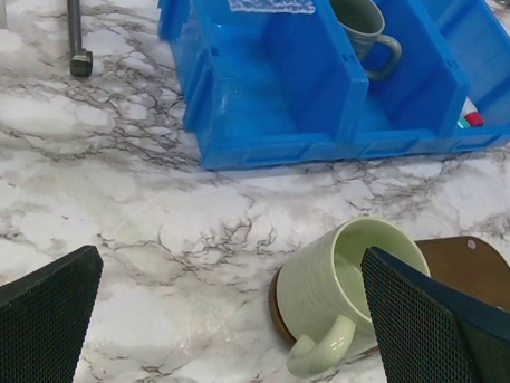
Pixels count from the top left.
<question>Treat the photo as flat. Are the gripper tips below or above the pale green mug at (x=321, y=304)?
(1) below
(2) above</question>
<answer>2</answer>
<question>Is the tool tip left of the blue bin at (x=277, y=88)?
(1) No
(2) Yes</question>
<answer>2</answer>
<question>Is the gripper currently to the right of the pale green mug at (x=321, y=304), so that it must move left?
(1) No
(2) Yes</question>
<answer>1</answer>
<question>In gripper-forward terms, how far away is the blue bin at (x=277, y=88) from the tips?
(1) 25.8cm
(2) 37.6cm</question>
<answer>2</answer>
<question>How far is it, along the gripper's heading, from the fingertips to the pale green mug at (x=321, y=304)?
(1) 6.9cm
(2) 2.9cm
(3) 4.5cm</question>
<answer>1</answer>
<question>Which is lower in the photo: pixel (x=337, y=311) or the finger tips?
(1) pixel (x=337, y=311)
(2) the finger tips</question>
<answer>1</answer>
